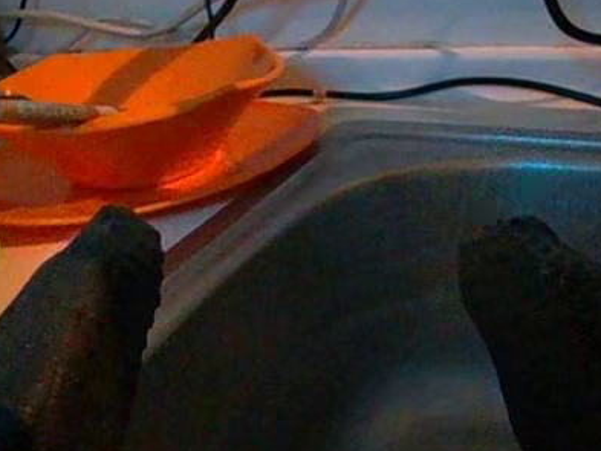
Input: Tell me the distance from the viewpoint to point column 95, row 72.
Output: It's 41.3 cm away.
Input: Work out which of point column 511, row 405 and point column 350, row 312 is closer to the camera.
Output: Looks like point column 511, row 405.
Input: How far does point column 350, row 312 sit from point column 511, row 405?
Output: Approximately 25.5 cm.
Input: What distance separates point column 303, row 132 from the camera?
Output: That's 36.1 cm.
